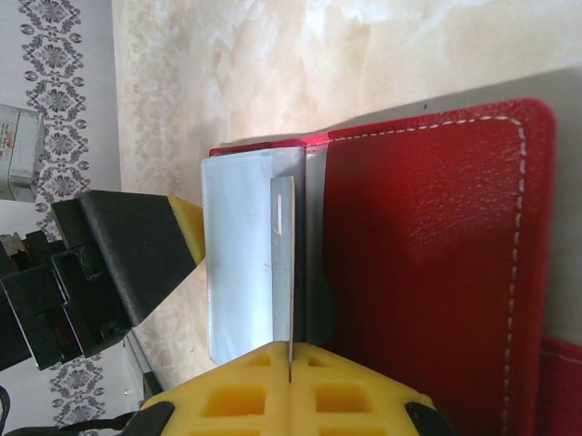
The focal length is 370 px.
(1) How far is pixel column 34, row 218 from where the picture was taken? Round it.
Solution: 51 centimetres.
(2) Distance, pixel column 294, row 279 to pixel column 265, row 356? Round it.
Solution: Best guess: 3 centimetres.
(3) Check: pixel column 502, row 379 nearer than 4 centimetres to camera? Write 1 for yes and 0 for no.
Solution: 0
